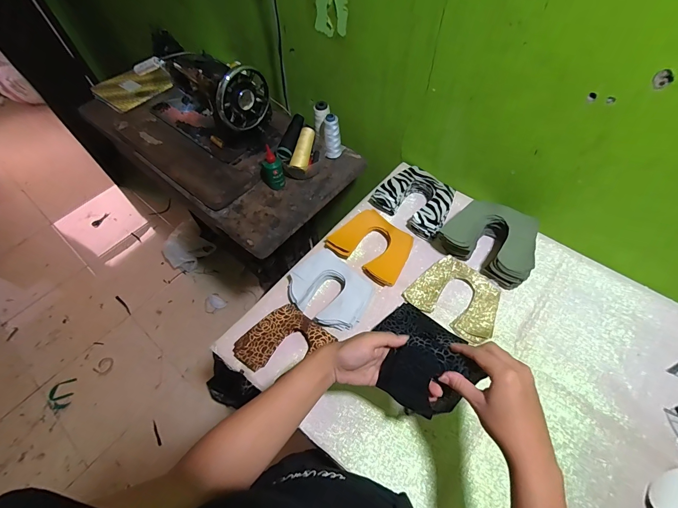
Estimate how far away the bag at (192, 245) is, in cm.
152.1
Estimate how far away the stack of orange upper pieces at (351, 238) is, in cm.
68.4
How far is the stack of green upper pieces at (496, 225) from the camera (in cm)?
65.7
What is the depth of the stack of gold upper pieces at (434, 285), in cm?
63.1
